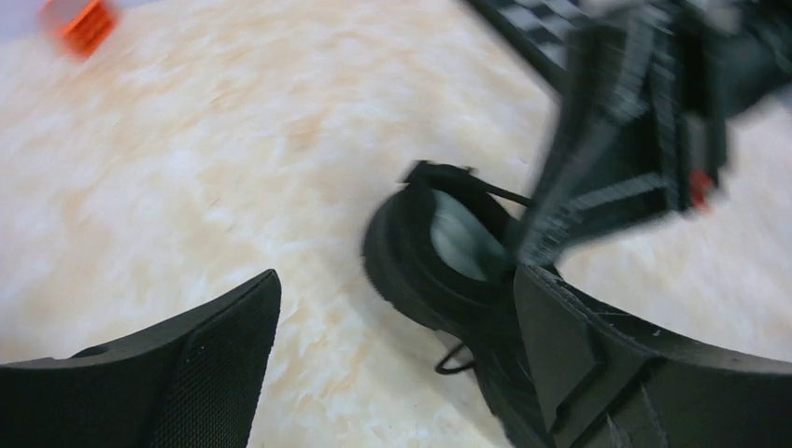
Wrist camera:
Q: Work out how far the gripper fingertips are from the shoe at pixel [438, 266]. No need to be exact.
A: 0.10 m
